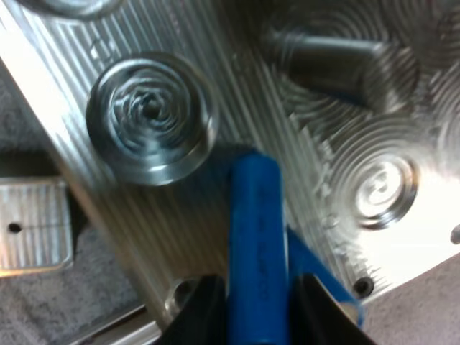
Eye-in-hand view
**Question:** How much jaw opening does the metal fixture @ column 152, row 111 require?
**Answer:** Approximately 4.0 centimeters

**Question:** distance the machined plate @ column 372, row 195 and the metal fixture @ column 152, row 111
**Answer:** Approximately 9.1 centimeters

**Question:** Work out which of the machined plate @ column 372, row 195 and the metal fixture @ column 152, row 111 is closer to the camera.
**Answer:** The metal fixture

